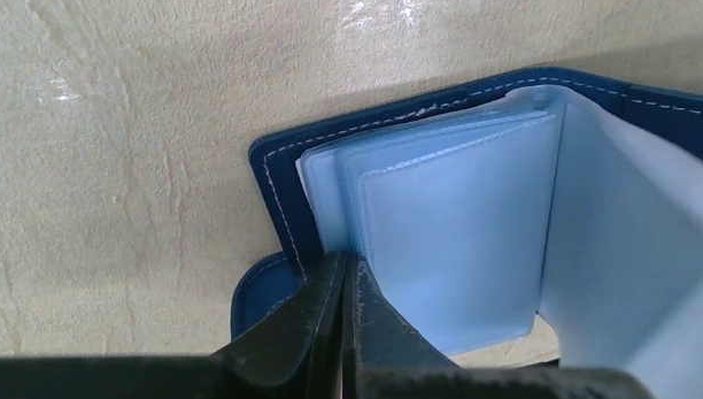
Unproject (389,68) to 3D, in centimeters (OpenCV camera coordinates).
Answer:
(1.0, -3.2, 12.0)

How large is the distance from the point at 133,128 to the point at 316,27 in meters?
0.049

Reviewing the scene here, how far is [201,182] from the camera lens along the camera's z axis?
0.131 metres

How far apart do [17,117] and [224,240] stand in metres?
0.059

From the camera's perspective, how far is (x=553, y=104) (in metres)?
0.127

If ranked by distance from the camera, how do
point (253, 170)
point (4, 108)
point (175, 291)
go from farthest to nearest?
1. point (175, 291)
2. point (253, 170)
3. point (4, 108)

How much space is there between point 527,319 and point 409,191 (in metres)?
0.075

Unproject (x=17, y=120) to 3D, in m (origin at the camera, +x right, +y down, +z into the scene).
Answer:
(-0.074, -0.018, 0.111)

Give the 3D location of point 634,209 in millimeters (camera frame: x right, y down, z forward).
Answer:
(73, 3, 124)

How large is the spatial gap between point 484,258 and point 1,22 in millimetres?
133

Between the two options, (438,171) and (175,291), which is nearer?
(438,171)

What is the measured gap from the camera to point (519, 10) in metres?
0.117

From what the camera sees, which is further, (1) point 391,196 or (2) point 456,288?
(2) point 456,288

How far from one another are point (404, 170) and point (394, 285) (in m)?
0.040

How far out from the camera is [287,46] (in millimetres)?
112

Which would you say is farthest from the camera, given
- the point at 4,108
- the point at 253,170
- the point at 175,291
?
the point at 175,291

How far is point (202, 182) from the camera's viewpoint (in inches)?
5.15

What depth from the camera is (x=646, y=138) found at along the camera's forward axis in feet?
0.395

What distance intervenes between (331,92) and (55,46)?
0.196ft

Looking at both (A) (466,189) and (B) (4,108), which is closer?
(B) (4,108)

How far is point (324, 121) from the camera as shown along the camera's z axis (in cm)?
12.6

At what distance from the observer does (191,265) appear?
0.148m

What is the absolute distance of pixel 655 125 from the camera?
0.124m
